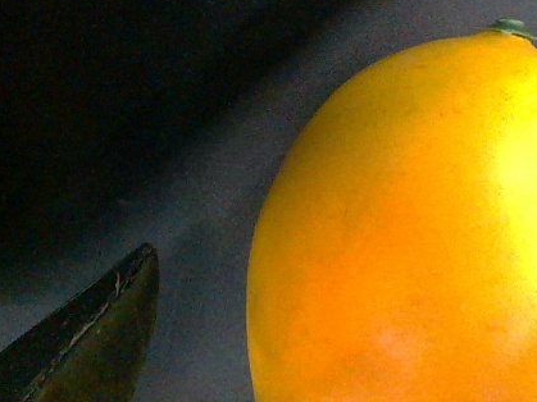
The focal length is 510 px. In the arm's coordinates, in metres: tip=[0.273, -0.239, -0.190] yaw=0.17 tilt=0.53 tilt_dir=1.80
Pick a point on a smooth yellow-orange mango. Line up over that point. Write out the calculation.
Smooth yellow-orange mango: pixel (437, 268)
Spot straight below the gripper: (365, 266)
Gap right in the picture ≈ 0.007 m
Gap up in the picture ≈ 0.008 m
Picture right, in the arm's axes = (cos(yaw), sin(yaw)) = (cos(0.17), sin(0.17)) = (0.986, 0.169)
Picture up, in the arm's axes = (-sin(yaw), cos(yaw)) = (-0.169, 0.986)
Move = gap right * picture right + gap up * picture up = 0.007 * (0.986, 0.169) + 0.008 * (-0.169, 0.986) = (0.006, 0.009) m
Goal = tip + move = (0.273, -0.239) + (0.006, 0.009) = (0.279, -0.230) m
Distance to move = sqrt(0.006^2 + 0.009^2) = 0.011 m
Already lined up (within 0.02 m)? 0.011 < 0.02, so yes
